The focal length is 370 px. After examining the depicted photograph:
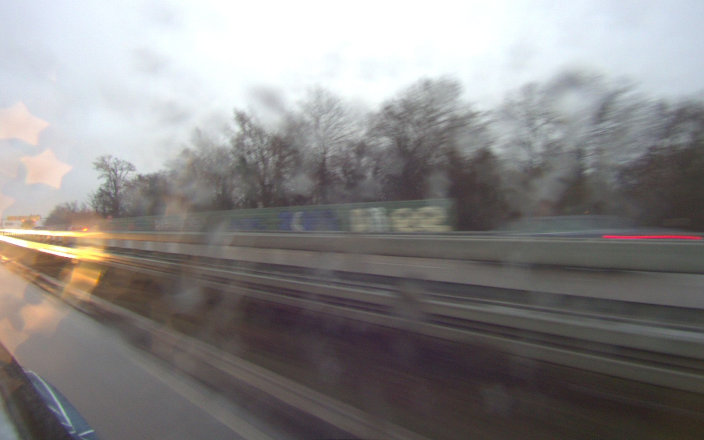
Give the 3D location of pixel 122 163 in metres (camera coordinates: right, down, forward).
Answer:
(-44.08, -10.55, 72.06)

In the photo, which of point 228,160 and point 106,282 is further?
point 228,160

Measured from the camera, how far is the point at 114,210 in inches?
2913

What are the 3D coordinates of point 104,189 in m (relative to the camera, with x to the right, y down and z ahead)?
(-49.53, -5.89, 74.95)

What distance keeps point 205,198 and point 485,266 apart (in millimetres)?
40443

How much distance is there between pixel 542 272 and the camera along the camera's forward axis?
104 inches

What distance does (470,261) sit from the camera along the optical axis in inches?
119

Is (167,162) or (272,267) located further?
(167,162)

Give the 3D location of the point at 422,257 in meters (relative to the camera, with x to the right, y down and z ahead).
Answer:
(0.69, 0.34, 3.33)

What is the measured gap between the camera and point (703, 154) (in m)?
26.2

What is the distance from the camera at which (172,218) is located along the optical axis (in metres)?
45.5

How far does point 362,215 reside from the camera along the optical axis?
2432cm

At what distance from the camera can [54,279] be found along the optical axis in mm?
9891

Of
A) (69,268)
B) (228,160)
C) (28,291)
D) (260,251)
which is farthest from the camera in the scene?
(228,160)

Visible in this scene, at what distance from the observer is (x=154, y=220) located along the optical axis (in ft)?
163

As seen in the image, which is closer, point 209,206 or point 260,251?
point 260,251

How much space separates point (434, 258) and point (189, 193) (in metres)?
44.9

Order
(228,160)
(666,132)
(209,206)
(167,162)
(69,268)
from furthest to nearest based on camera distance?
(167,162) → (209,206) → (228,160) → (666,132) → (69,268)

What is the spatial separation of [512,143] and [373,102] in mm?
35172

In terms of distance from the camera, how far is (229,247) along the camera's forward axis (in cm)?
537

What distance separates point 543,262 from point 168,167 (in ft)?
181

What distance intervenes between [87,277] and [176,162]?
3593 cm

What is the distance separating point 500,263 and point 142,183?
238 ft
